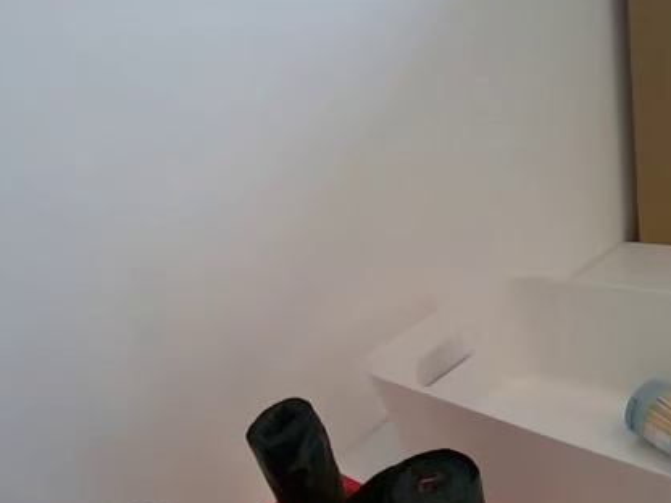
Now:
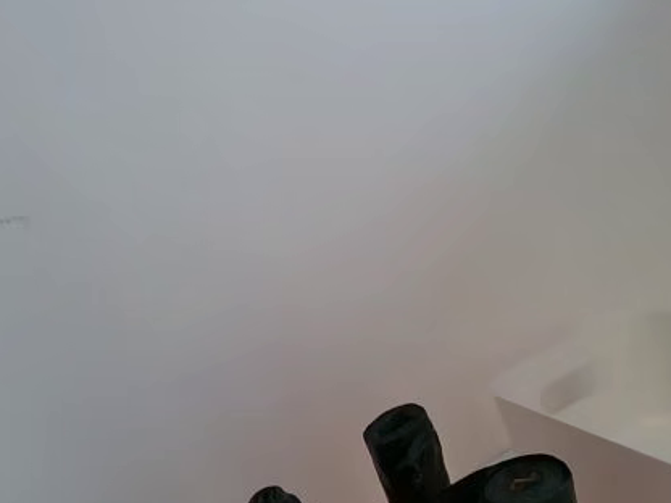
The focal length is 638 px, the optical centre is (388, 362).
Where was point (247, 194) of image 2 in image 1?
[83, 169]
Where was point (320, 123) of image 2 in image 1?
[163, 85]
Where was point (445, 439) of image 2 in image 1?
[321, 419]
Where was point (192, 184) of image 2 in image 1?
[12, 158]
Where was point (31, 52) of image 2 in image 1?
out of view
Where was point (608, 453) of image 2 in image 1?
[495, 431]
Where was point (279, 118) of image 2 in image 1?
[114, 79]
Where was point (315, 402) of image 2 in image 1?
[181, 397]
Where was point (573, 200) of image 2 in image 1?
[433, 167]
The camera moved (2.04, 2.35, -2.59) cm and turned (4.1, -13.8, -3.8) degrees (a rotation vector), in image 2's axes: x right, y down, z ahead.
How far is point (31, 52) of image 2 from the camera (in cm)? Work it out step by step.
Match in image 1: out of view, so can't triangulate
Estimated depth ~ 41.0 cm
